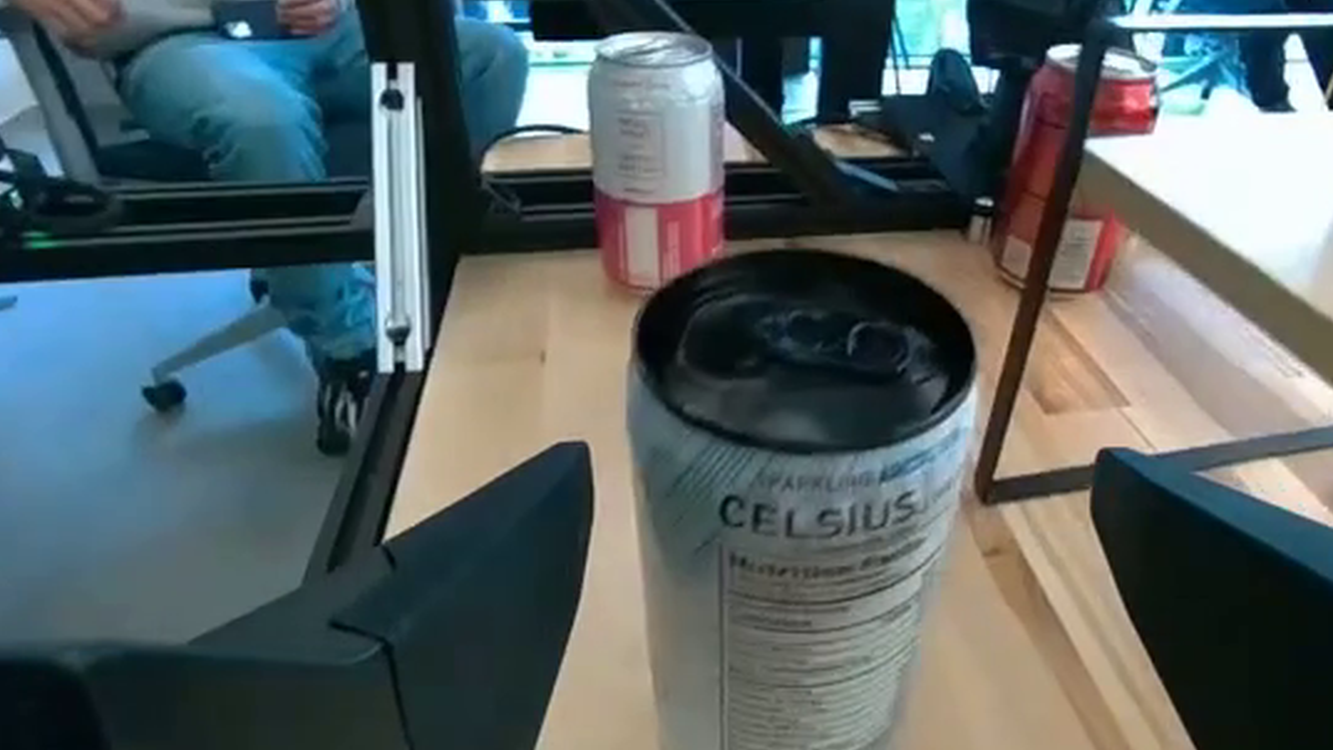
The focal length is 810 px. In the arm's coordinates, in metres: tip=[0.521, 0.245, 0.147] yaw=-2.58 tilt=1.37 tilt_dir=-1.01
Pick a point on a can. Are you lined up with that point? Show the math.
Can: pixel (805, 510)
Where the gripper would land, going straight down: (852, 635)
Gap right in the image ≈ -0.008 m
Gap up in the image ≈ 0.005 m
Image right, in the arm's axes = (cos(yaw), sin(yaw)) = (cos(-2.58), sin(-2.58)) = (-0.846, -0.533)
Image up, in the arm's axes = (-sin(yaw), cos(yaw)) = (0.533, -0.846)
Move = gap right × image right + gap up × image up = -0.008 × (-0.846, -0.533) + 0.005 × (0.533, -0.846) = (0.009, 0.000) m
Goal = tip + move = (0.521, 0.245) + (0.009, 0.000) = (0.530, 0.245) m
Length of the move = √(0.009² + 0.000²) = 0.009 m
Lined up (within 0.02 m)? 0.009 < 0.02, so yes
